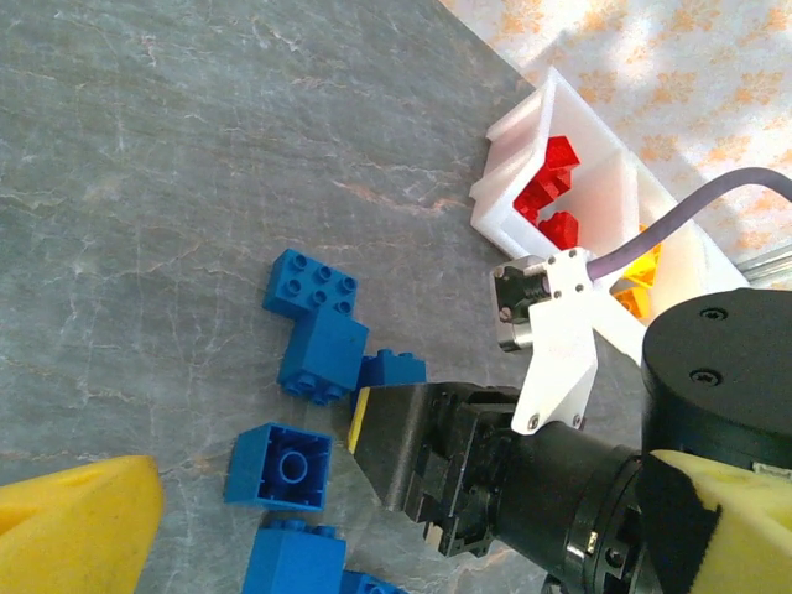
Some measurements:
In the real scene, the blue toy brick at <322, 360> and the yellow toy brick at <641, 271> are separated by 37.6 cm, point to point.
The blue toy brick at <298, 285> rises 2.4 cm from the table.
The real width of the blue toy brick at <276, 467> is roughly 3.4 cm.
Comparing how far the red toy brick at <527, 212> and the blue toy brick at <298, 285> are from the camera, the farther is the red toy brick.
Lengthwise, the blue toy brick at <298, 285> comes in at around 4.9 cm.
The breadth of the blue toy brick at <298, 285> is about 3.1 cm.
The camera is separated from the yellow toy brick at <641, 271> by 48.4 cm.
